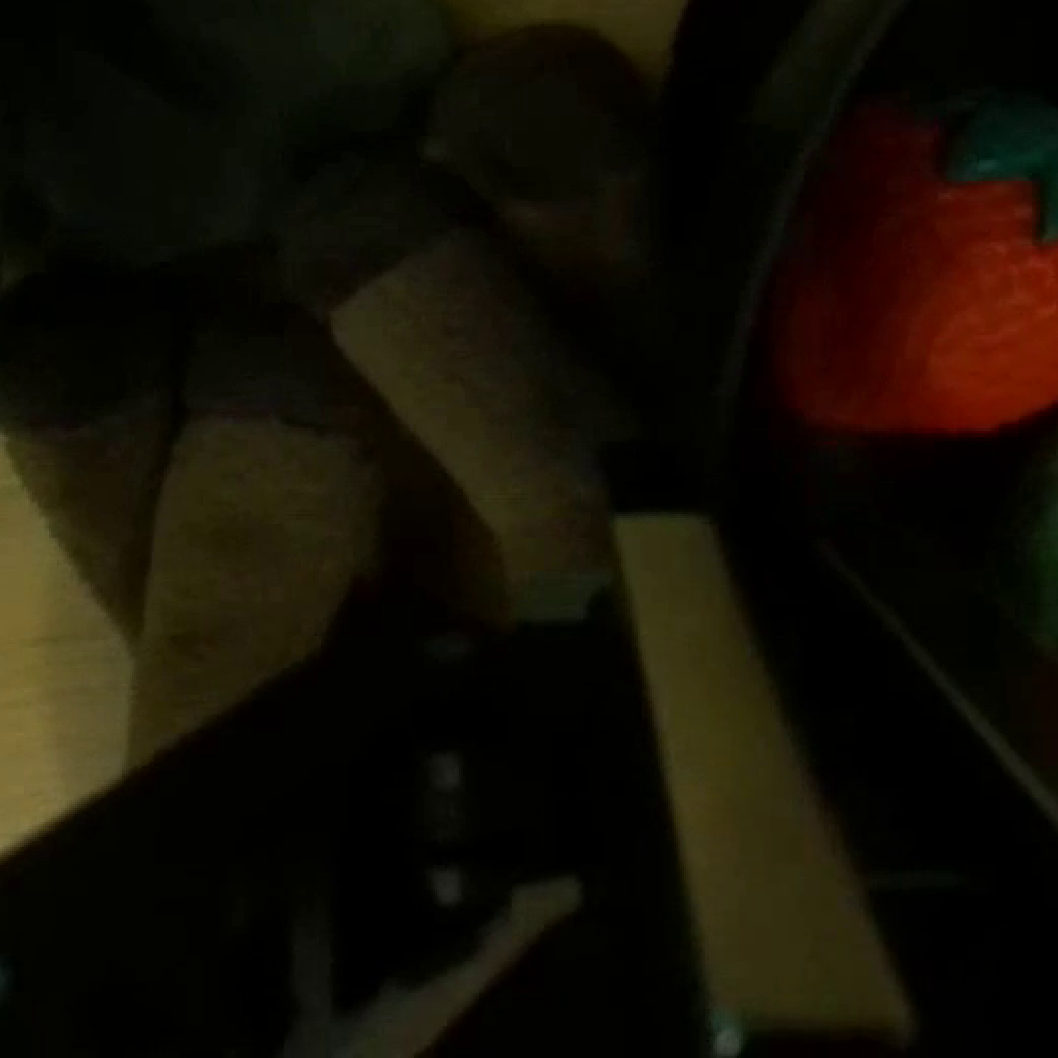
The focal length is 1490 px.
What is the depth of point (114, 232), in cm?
21.9
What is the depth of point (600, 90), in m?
0.212
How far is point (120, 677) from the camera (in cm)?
25.3
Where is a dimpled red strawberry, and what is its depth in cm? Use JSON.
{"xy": [969, 279], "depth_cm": 17.2}
